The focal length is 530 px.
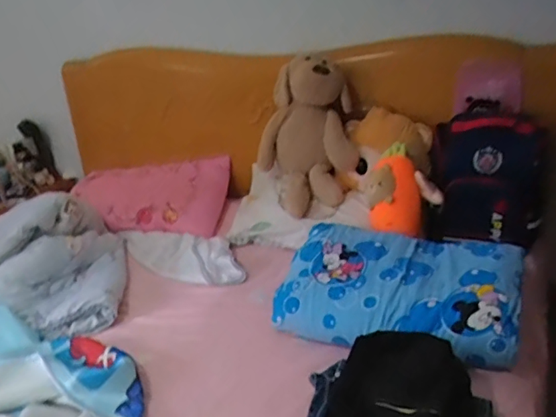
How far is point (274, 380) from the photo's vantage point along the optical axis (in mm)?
1226

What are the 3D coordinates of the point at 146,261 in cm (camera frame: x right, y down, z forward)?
(-43.6, 17.7, 176.4)

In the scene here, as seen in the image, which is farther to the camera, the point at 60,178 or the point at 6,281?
the point at 60,178

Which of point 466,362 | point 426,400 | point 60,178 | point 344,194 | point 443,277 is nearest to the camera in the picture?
point 426,400

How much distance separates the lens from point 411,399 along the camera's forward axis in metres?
0.939

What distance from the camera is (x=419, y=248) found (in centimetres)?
147.3

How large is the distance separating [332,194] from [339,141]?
180 mm

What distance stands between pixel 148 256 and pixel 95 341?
1.524ft

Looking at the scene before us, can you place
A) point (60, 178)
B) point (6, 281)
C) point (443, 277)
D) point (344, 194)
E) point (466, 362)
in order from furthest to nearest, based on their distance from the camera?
point (60, 178), point (344, 194), point (6, 281), point (443, 277), point (466, 362)

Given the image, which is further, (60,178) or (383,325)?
(60,178)

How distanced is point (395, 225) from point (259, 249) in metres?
0.461

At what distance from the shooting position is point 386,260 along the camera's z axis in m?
1.348

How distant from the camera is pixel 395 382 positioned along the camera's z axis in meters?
0.962

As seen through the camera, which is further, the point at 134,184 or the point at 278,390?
the point at 134,184

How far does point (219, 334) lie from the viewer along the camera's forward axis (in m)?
1.362

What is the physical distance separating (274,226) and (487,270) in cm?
69.8

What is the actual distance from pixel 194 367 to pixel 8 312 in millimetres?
590

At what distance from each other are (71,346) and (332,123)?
98.8 centimetres

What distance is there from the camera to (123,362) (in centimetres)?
124.5

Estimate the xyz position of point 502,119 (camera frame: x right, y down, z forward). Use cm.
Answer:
(68.7, -27.1, 162.8)

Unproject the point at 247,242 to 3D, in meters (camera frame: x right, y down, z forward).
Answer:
(-0.102, 0.115, 1.792)

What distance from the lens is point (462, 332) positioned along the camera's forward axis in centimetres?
115.9

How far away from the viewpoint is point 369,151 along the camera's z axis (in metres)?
1.690
